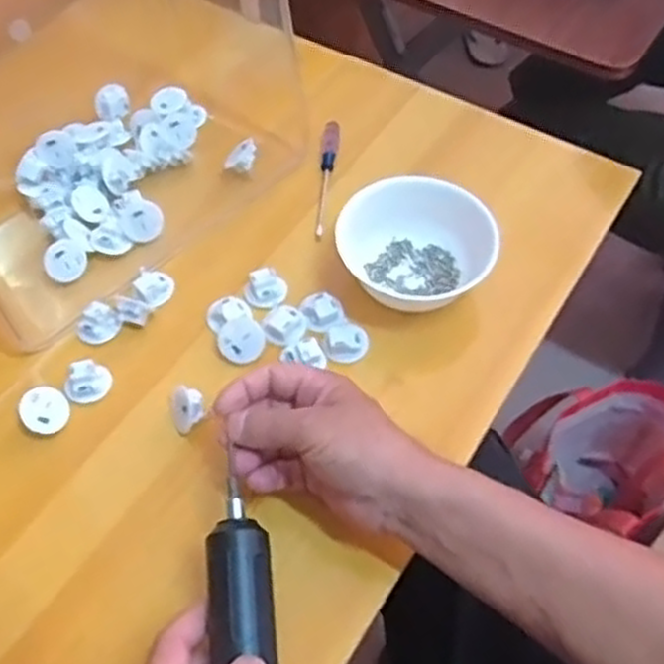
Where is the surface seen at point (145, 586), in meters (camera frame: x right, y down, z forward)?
(-0.114, 0.155, 0.477)

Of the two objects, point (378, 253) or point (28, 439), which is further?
point (378, 253)

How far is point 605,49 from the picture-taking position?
83.9 cm

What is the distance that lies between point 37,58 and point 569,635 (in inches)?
24.28

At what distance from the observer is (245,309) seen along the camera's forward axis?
0.58m

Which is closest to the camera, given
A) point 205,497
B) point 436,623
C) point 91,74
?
point 205,497

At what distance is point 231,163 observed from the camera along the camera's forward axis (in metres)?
0.66

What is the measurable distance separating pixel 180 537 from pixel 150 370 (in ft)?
0.42

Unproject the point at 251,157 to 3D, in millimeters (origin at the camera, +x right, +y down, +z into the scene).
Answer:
(-68, -146, 651)

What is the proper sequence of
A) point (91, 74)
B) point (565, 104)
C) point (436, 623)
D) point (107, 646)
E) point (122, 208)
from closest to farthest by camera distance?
point (107, 646) < point (436, 623) < point (122, 208) < point (91, 74) < point (565, 104)

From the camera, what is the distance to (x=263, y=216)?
2.174ft

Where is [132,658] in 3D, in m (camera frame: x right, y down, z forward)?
(-0.115, 0.188, 0.452)

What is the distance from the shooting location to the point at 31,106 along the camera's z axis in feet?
2.26

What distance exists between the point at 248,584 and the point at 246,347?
0.19m

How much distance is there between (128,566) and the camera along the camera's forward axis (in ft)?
1.59

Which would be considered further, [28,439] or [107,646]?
[28,439]

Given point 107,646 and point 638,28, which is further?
point 638,28

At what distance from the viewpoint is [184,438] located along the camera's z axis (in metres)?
0.53

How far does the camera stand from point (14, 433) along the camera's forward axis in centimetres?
52.0

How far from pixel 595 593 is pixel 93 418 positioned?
333 mm

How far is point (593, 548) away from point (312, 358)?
22.4 centimetres

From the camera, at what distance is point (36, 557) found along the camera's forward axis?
486 millimetres

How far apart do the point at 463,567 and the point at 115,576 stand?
0.21 meters
